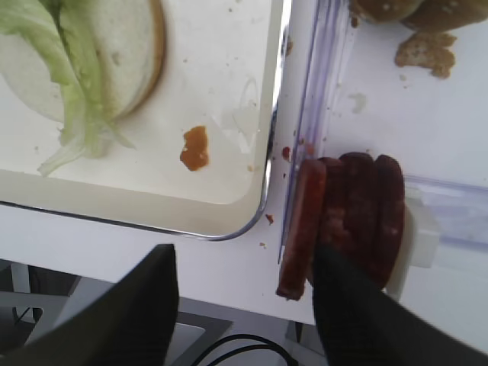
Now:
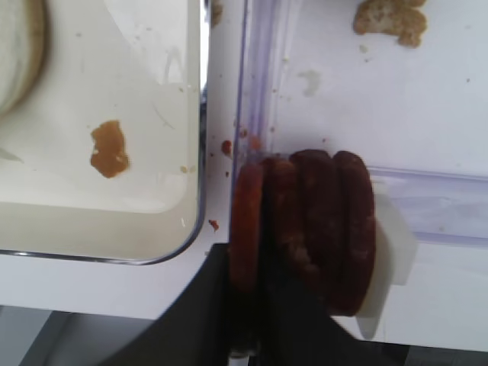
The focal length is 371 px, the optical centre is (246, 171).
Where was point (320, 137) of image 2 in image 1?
[365, 148]
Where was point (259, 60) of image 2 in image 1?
[318, 84]
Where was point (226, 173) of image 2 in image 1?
[284, 174]
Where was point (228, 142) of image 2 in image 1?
[288, 149]
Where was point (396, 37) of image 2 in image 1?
[430, 70]
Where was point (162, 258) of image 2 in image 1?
[227, 236]
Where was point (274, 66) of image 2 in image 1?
[329, 89]
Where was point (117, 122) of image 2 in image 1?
[204, 127]
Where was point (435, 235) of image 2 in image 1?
[466, 243]
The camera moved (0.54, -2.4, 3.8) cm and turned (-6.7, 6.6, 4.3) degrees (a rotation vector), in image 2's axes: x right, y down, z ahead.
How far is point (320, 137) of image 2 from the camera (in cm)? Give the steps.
Match in image 1: (365, 148)
Lens distortion: small
Corrected for the turn = (365, 148) rotated by (6.7, -6.6, -4.3) degrees = (317, 98)
Parallax in y = 98 - 137 = -39 px
Pixels from centre = 98 - 171 = -73 px
Depth = (focal length * move down - pixels from centre * move ahead) / parallax = (371 * (-2.4) - (-73) * 3.8) / (-39) = (-890.4 - (-277.4)) / (-39) = -613 / (-39) = 15.7 cm
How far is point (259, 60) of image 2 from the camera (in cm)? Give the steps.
Match in image 1: (318, 84)
Lens distortion: small
Corrected for the turn = (318, 84) rotated by (6.7, -6.6, -4.3) degrees = (268, 35)
Parallax in y = 35 - 60 = -25 px
Pixels from centre = 35 - 171 = -136 px
Depth = (focal length * move down - pixels from centre * move ahead) / parallax = (371 * (-2.4) - (-136) * 3.8) / (-25) = (-890.4 - (-516.8)) / (-25) = -373.6 / (-25) = 14.9 cm
